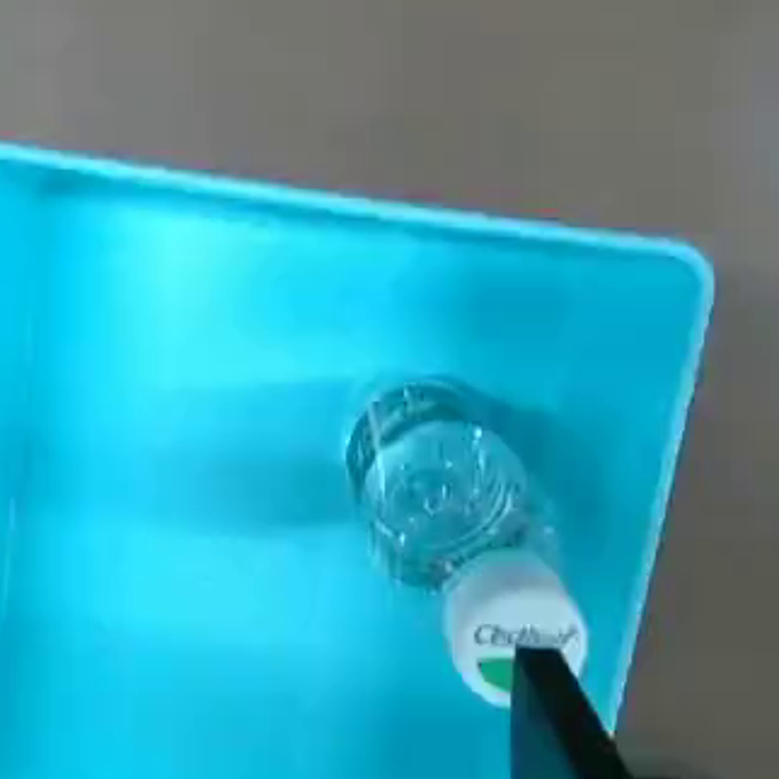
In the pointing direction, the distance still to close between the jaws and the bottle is 5.4 in.
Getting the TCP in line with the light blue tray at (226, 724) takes 1.0 in to the left and 5.7 in down.
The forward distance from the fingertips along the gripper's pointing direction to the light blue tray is 9.5 in.
